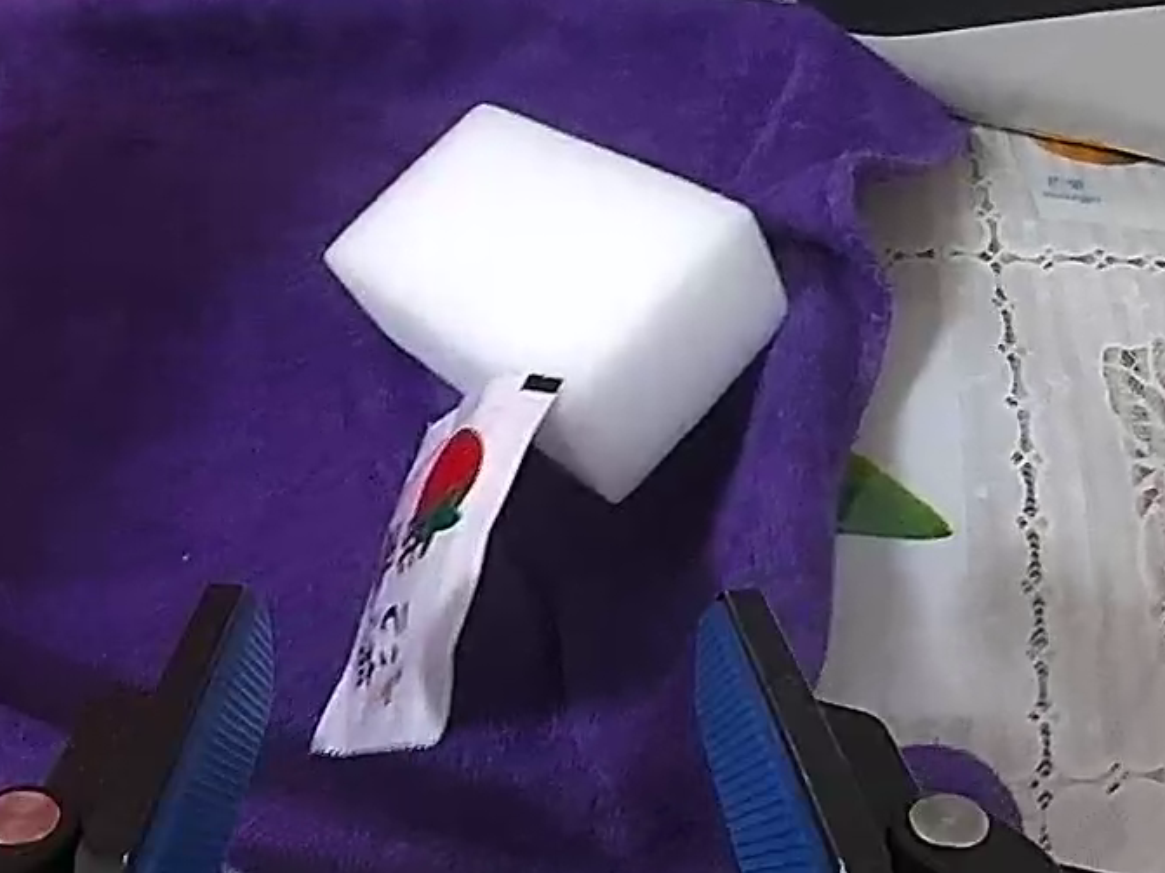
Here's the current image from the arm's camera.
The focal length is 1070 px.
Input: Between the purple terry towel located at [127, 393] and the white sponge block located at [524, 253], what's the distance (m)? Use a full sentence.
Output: Taking depth into account, the purple terry towel located at [127, 393] and the white sponge block located at [524, 253] are 0.108 m apart.
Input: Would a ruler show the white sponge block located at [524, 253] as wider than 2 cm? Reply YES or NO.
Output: YES
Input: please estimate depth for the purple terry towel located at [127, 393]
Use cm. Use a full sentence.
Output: From the viewpoint of this photo, the purple terry towel located at [127, 393] is 24.2 cm away.
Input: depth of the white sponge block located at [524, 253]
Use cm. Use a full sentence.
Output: Along the camera's viewing axis, the white sponge block located at [524, 253] is 19.2 cm out.
